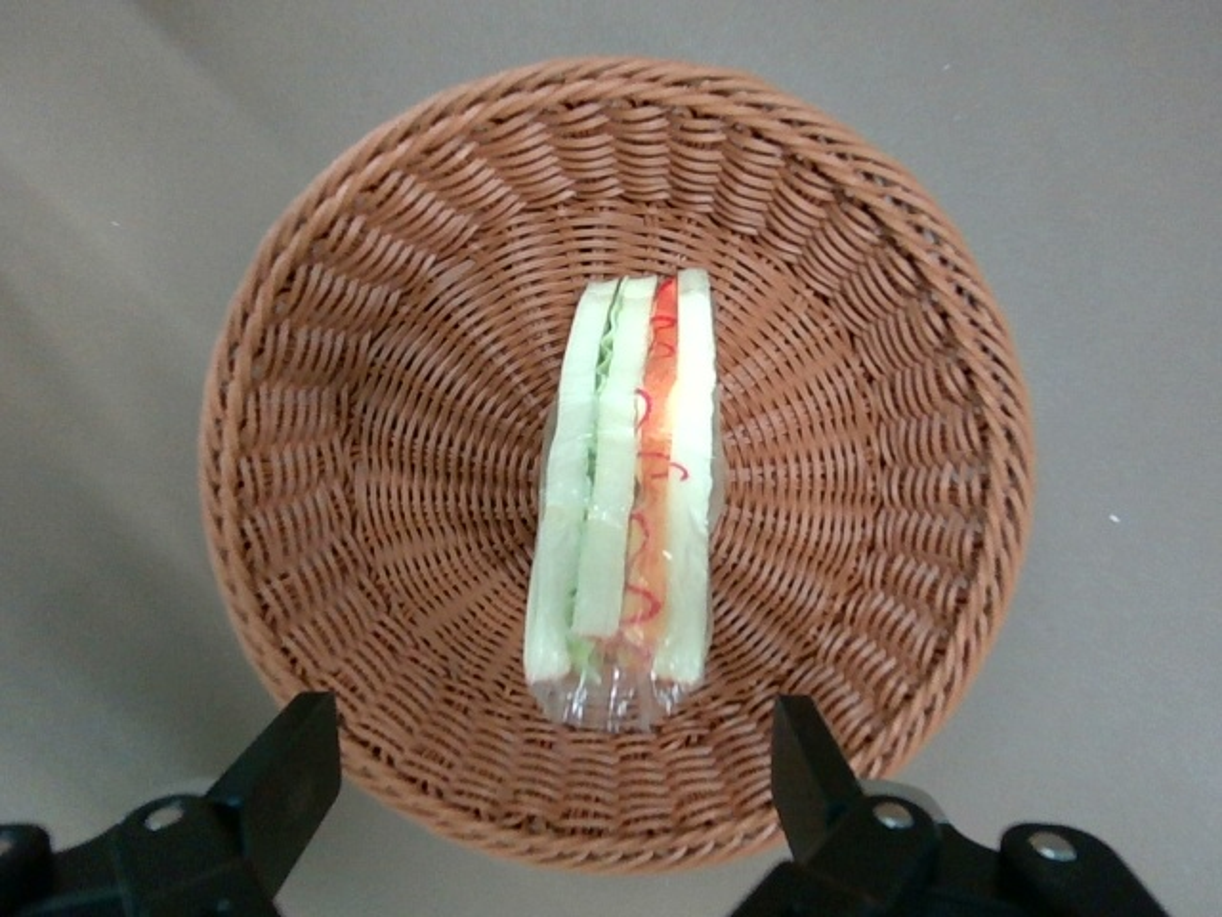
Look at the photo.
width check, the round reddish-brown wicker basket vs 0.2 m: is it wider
yes
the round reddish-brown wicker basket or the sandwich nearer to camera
the sandwich
